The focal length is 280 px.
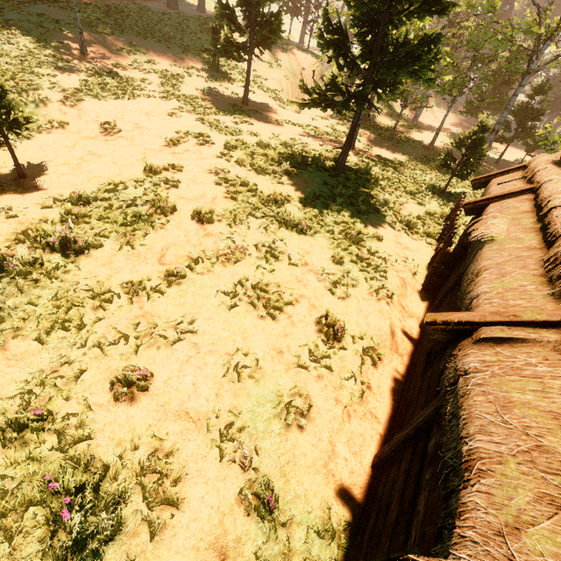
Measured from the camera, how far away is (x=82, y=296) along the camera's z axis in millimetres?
5605

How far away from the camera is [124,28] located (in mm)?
19688

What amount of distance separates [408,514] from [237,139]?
13.8 meters

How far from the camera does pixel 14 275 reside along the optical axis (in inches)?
219

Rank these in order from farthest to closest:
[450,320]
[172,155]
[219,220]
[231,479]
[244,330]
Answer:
[172,155]
[219,220]
[244,330]
[231,479]
[450,320]

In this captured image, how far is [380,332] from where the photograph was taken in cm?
676

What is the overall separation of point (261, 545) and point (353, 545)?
131 cm

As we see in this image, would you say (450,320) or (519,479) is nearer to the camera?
(519,479)

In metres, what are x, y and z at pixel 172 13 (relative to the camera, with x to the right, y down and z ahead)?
(-9.23, -22.76, 23.92)

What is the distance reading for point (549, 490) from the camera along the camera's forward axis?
140 centimetres

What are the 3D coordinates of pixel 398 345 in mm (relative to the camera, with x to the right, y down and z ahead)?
(2865, 1587, 6816)

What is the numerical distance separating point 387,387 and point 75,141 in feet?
46.6

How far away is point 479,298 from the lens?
2994mm

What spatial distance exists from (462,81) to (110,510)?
26.3 metres

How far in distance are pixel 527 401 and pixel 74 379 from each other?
5468 millimetres

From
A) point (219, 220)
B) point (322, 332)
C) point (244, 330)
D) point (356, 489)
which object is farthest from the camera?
point (219, 220)

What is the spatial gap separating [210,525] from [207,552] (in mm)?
246

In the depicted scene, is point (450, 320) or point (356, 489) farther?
point (356, 489)

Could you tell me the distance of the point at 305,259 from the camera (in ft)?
26.0

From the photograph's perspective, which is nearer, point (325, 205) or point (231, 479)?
point (231, 479)

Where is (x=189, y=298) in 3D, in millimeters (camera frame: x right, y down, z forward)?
(-1961, 388, 6062)

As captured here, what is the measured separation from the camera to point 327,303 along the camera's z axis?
6961 millimetres

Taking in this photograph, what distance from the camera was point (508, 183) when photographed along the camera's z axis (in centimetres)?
593
